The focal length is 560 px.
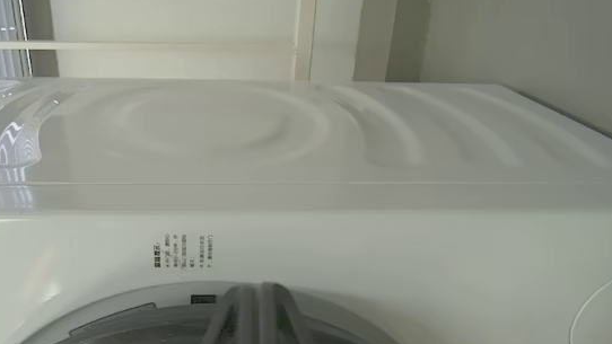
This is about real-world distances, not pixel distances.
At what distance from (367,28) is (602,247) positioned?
2.077 ft

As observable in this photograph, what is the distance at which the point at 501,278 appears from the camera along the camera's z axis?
0.452 meters

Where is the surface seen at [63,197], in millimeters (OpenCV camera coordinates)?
(-178, 19, 391)

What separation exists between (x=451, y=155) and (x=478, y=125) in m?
0.091

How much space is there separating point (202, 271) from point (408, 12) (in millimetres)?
651

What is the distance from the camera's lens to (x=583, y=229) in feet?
1.450

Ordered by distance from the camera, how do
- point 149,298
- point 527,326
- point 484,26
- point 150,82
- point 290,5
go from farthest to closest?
1. point 290,5
2. point 484,26
3. point 150,82
4. point 527,326
5. point 149,298

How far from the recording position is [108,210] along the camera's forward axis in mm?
383

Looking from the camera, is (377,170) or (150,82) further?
(150,82)

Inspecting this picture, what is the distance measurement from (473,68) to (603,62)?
24.5 centimetres

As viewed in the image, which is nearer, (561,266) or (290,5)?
(561,266)

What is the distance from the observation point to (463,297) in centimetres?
45.5

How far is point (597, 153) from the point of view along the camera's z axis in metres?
0.533

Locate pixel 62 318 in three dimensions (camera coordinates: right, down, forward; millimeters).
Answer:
(-188, 114, 404)

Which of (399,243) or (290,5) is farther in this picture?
(290,5)

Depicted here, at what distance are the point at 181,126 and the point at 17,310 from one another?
8.97 inches

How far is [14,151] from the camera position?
45.7 cm

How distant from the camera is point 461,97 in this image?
2.198 ft

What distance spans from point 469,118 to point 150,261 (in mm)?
369

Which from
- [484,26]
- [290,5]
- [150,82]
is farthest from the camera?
[290,5]

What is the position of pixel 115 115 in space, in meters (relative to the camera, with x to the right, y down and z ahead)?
(-0.193, -0.059, 0.553)

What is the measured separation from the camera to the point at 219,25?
982mm

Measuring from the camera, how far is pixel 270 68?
1.023 meters
